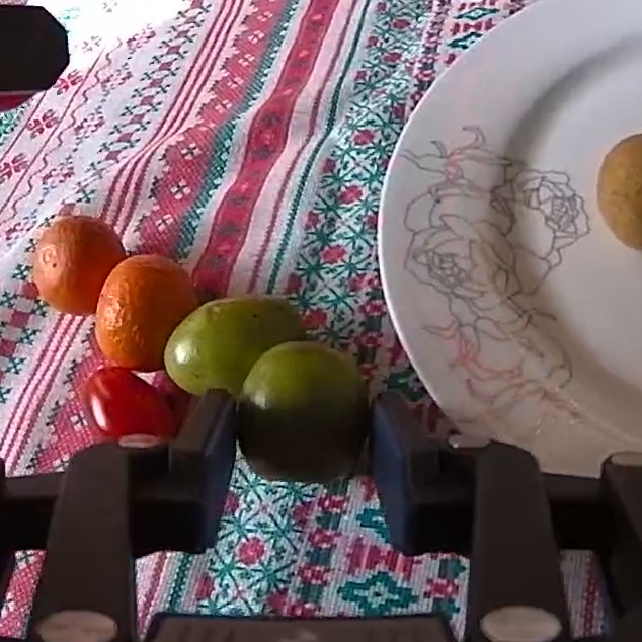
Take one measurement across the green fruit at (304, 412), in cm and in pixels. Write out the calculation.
Real span ≈ 2.7 cm
Endpoints: (304, 340), (304, 481)
Span in pixels = 481 − 340 = 141 px
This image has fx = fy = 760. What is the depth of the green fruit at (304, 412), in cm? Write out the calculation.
Depth = focal length × real span / span in pixels = 760 × 2.7 / 141 = 14.6 cm
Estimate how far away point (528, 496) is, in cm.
8.0
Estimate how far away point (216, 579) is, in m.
0.16
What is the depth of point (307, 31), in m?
0.30
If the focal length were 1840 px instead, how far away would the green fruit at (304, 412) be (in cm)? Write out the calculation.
Depth = focal length × real span / span in pixels = 1840 × 2.7 / 141 = 35.2 cm
